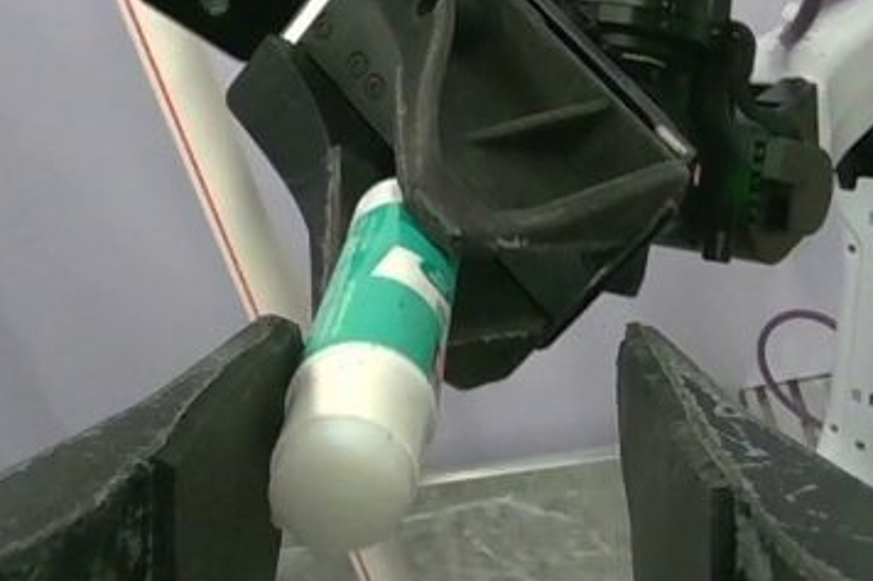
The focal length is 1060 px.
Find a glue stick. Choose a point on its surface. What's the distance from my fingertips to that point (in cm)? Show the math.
Where the fingertips would meet: pixel (458, 339), depth ≈ 14.9 cm
Glue stick: pixel (369, 356), depth ≈ 13.0 cm
Forward = object depth - fingertip depth = 13.0 - 14.9 = -1.9 cm
Right of the fingertips ≈ -1.0 cm
Down from the fingertips ≈ 0.0 cm
Straight-line distance = sqrt(forward^2 + right^2 + down^2) = sqrt((-1.9)^2 + (-1.0)^2 + 0.0^2) = 2.1 cm
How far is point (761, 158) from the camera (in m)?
0.354
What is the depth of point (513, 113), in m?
0.230
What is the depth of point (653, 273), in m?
0.912
